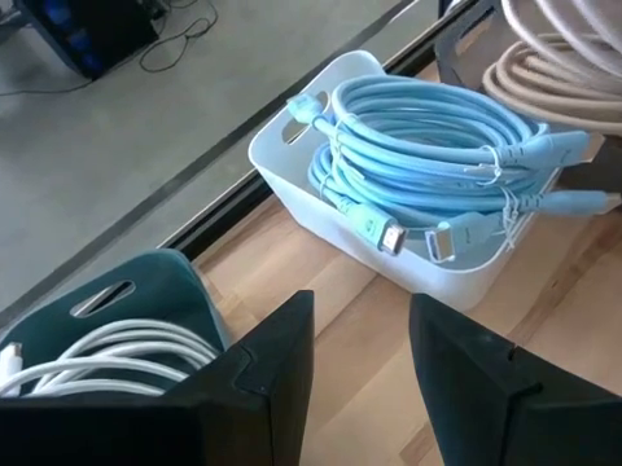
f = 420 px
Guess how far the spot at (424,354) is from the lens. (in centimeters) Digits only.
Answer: 9.2
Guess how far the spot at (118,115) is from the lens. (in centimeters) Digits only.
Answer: 211.3
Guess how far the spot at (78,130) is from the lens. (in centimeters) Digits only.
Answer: 213.6
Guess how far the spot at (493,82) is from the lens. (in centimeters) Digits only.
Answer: 28.7
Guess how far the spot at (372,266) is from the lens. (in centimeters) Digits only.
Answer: 31.5
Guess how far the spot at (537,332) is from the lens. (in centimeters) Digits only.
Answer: 27.1
